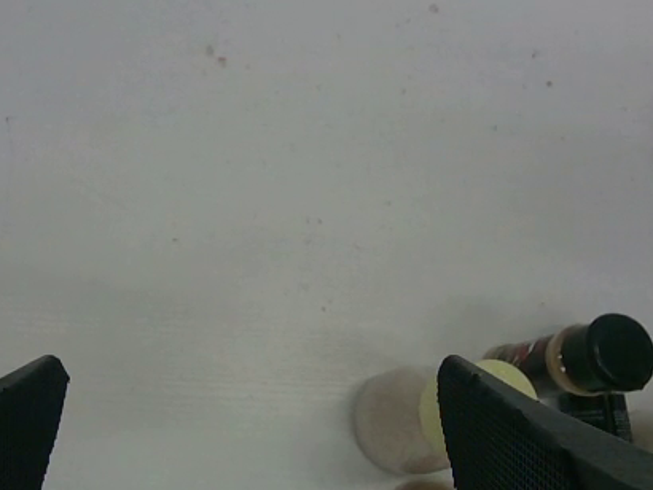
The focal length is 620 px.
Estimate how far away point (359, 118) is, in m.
0.43
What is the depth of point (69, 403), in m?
0.34
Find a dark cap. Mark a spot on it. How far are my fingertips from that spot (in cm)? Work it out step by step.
Where the fingertips would meet: at (243, 397), depth ≈ 14.8 cm
Dark cap: at (609, 357), depth ≈ 31.3 cm
Ahead = object depth - fingertip depth = 31.3 - 14.8 = 16.5 cm
Right of the fingertips ≈ 17.6 cm
Down from the fingertips ≈ 0.7 cm
Distance = sqrt(ahead^2 + right^2 + down^2) = sqrt(16.5^2 + 17.6^2 + 0.7^2) = 24.1 cm
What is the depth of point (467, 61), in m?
0.47
